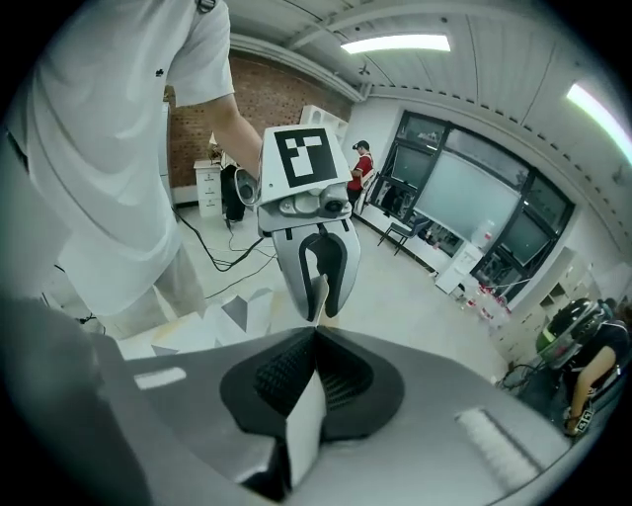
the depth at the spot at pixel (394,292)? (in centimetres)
That's 173 cm.
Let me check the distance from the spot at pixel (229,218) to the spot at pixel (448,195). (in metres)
Approximately 3.67 m.
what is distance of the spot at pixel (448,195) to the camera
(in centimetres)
Maybe 206 cm.
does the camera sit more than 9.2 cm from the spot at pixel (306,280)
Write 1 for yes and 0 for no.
1
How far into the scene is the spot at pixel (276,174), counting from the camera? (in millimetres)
It's about 122 mm away.
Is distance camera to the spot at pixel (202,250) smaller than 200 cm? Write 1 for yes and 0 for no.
1
